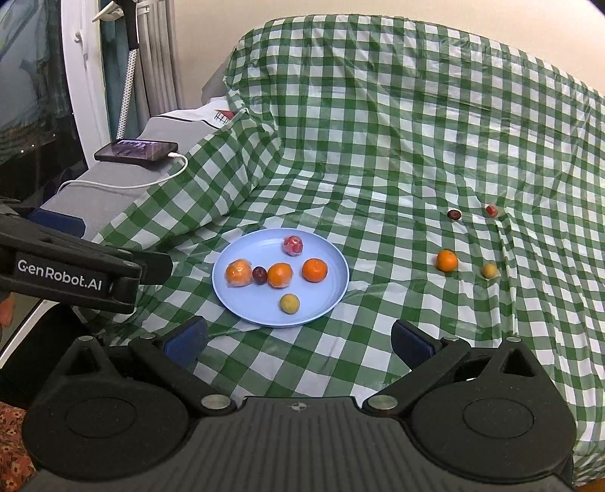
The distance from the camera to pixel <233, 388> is 29.2 centimeters.
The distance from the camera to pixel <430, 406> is 5.2 centimeters.
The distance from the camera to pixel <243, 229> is 51.0 centimeters.
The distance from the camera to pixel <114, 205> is 33.9 centimeters.
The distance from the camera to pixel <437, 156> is 61.7 centimeters.
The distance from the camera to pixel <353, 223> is 54.4 centimeters.
